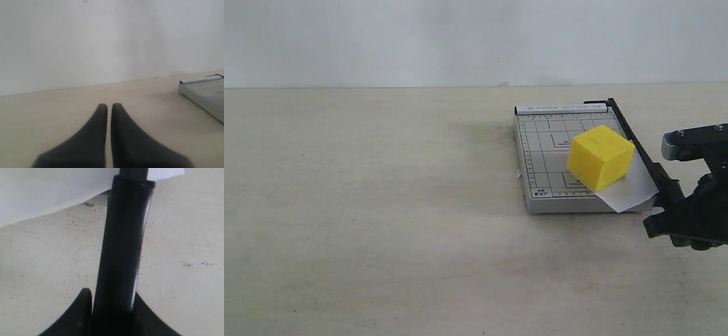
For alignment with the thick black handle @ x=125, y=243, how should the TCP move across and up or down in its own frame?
Right by 0.8 centimeters / up by 4.4 centimeters.
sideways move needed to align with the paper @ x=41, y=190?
Left by 4.0 centimeters.
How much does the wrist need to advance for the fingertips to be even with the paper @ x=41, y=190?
2.6 centimeters.
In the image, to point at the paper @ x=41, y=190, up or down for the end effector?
Up.
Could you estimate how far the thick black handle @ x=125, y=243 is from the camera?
8.6 centimeters.
